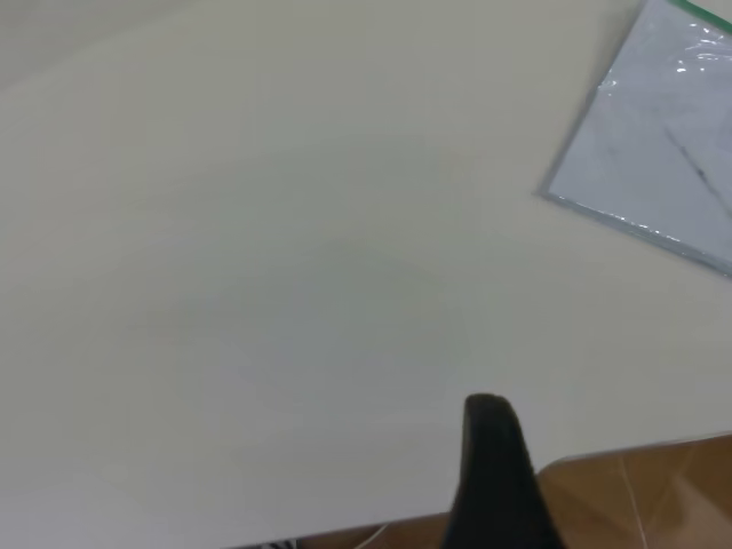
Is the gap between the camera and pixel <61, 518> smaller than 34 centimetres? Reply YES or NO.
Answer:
NO.
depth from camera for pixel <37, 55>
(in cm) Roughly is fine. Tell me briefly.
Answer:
About 63 centimetres from the camera.
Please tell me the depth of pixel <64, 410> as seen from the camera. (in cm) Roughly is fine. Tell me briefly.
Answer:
Close to 51 centimetres.
